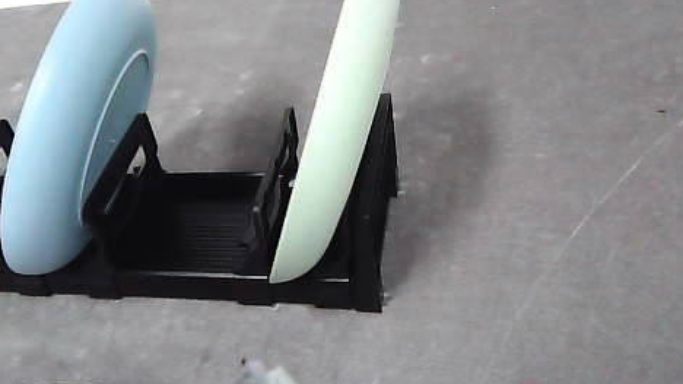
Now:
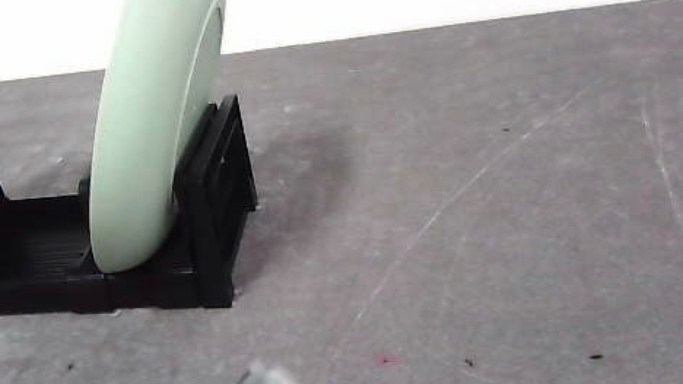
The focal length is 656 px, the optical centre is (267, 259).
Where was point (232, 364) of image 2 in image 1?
[387, 377]
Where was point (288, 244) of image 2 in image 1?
[432, 243]
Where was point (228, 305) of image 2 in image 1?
[378, 310]
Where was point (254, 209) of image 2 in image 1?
[396, 195]
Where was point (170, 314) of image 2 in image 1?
[324, 314]
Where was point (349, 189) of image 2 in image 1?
[492, 177]
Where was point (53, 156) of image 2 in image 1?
[192, 107]
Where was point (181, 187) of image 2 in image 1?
[349, 220]
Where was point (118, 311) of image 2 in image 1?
[278, 306]
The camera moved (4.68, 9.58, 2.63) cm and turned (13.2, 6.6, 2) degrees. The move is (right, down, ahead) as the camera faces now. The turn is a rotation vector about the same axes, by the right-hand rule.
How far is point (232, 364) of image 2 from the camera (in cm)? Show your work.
Same point in image 1: (387, 377)
Lens distortion: small
Corrected for the turn = (387, 377) rotated by (-13.2, -6.6, -2) degrees = (323, 536)
Parallax in y = 536 - 364 = 172 px
Pixels from centre = 536 - 259 = 277 px
Depth = (focal length * move down - pixels from centre * move ahead) / parallax = (656 * 9.58 - 277 * 2.63) / 172 = (6284.48 - 728.51) / 172 = 5555.97 / 172 = 32.3 cm
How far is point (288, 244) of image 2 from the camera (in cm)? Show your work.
Same point in image 1: (432, 243)
Lens distortion: small
Corrected for the turn = (432, 243) rotated by (-13.2, -6.6, -2) degrees = (358, 390)
Parallax in y = 390 - 244 = 146 px
Pixels from centre = 390 - 259 = 131 px
Depth = (focal length * move down - pixels from centre * move ahead) / parallax = (656 * 9.58 - 131 * 2.63) / 146 = (6284.48 - 344.53) / 146 = 5939.95 / 146 = 40.7 cm
